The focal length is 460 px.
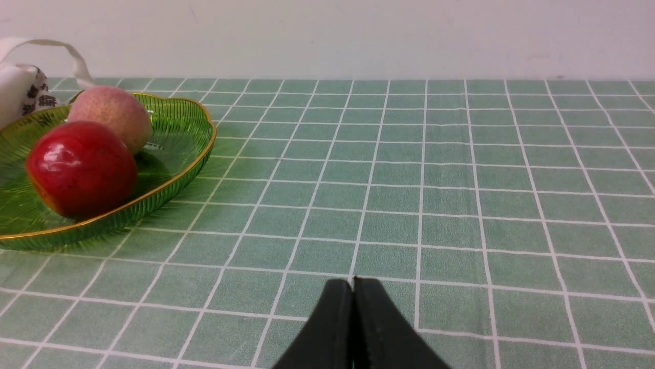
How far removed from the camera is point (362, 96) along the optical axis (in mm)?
574

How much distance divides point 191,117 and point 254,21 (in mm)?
174

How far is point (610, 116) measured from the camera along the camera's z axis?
487mm

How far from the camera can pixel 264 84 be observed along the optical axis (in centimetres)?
62.5

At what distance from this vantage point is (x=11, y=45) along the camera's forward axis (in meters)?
0.519

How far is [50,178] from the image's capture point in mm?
358

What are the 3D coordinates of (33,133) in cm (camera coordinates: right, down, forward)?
(-31.8, -6.2, 48.6)

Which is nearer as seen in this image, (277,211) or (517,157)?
(277,211)

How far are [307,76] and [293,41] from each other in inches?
1.92

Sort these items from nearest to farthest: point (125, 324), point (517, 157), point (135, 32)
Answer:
point (125, 324) → point (517, 157) → point (135, 32)

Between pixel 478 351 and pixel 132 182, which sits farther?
pixel 132 182

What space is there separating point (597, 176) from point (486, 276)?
165 mm

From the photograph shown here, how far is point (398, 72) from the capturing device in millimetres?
599

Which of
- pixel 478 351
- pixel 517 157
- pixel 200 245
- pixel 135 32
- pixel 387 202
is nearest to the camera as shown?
pixel 478 351

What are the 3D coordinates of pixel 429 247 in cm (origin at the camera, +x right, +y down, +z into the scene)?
(6.9, 4.1, 34.9)

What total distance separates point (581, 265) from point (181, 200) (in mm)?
328

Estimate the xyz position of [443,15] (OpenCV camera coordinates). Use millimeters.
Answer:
(125, -208, 547)

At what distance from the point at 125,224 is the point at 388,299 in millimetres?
332

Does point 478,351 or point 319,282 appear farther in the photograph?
point 319,282

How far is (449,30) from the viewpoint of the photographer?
1.824 feet

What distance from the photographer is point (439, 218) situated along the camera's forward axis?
37.5 centimetres

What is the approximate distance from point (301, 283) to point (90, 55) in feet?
1.756

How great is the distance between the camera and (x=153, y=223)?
1.300 feet
